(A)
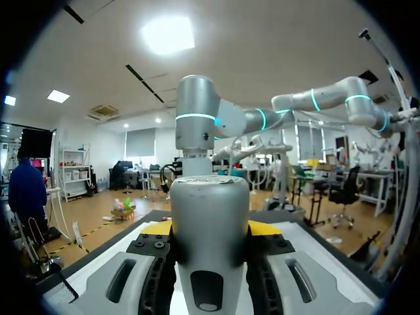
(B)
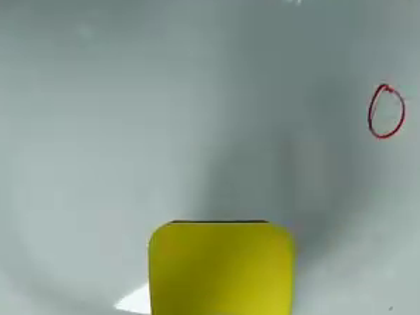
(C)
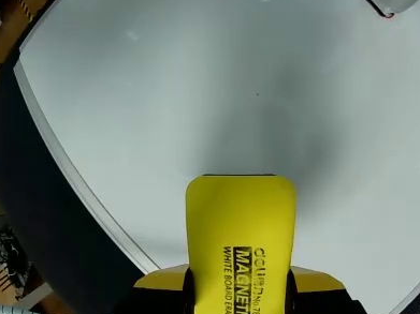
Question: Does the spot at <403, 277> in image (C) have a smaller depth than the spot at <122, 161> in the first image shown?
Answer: Yes.

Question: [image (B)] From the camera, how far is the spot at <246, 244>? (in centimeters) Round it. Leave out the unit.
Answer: 9

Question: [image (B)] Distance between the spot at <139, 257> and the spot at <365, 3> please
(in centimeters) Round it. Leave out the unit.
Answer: 24

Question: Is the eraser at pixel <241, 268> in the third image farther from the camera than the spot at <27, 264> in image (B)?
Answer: No.

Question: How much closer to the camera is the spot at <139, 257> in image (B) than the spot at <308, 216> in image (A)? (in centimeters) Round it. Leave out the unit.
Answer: 174

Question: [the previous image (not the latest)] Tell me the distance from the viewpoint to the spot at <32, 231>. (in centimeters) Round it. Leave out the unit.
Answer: 18

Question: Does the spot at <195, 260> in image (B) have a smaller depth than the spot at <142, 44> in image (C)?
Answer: Yes.

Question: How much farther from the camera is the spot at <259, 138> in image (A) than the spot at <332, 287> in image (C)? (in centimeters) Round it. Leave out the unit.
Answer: 131

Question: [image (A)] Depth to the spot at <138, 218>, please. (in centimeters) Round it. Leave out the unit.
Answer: 218

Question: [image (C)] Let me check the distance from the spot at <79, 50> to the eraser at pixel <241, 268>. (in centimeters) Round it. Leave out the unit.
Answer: 25

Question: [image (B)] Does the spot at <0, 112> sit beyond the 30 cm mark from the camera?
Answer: No.

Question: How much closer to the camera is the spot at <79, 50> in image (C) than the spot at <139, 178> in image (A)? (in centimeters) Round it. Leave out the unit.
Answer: 442

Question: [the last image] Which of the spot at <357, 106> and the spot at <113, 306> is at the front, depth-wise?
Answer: spot at <357, 106>

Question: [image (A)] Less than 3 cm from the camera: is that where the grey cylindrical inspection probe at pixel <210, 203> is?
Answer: No.

